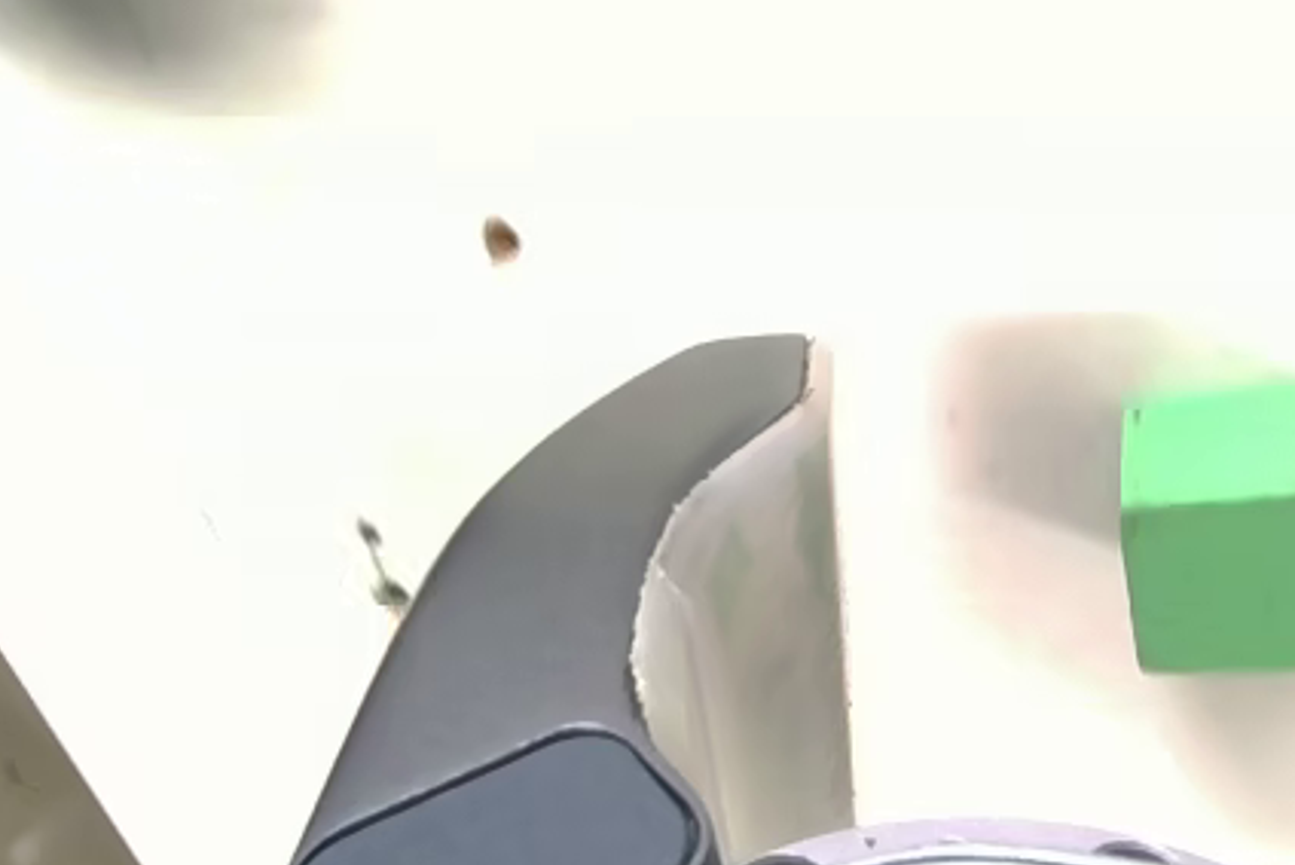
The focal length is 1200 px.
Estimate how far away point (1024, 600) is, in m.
0.279
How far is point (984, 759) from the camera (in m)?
0.308
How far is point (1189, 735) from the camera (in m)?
0.288
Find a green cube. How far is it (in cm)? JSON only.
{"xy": [1238, 511], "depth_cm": 20.5}
